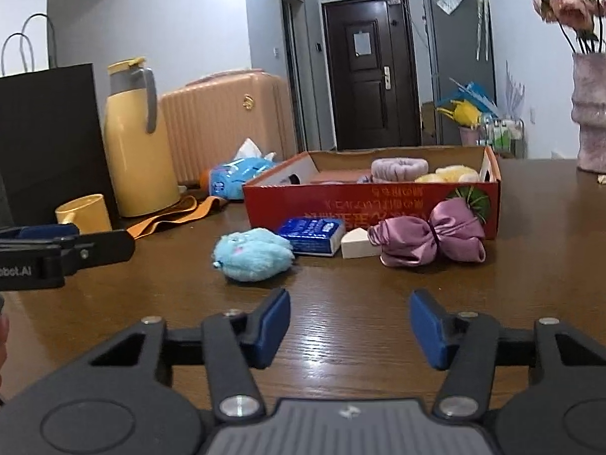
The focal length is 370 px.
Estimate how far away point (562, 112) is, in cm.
138.2
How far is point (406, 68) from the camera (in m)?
4.644
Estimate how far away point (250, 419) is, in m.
0.051
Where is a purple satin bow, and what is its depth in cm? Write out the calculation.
Location: (406, 240)
Opposite edges: (369, 236), (483, 229)
Apparent size = sqrt((483 - 369)^2 + (236 - 229)^2) = 114 px
Actual size ≈ 11.6 cm
Depth = focal length * actual size / apparent size = 370 * 11.6 / 114 = 37.6 cm
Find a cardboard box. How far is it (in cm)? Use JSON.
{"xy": [281, 194], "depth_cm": 46.8}
